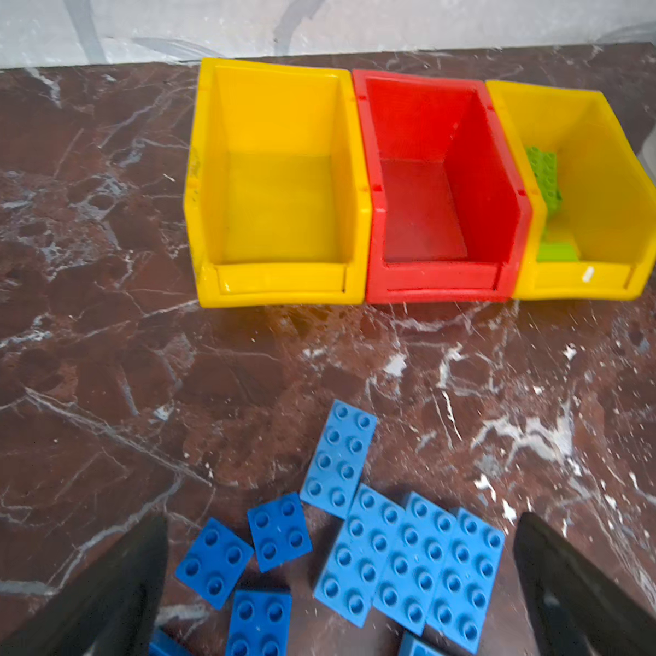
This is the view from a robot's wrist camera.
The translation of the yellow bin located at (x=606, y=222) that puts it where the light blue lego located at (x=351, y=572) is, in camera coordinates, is 236 millimeters to the left, 224 millimeters down and 119 millimeters back.
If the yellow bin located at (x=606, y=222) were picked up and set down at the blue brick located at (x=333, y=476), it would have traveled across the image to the left.
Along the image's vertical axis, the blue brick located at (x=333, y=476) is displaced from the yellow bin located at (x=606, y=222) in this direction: down.
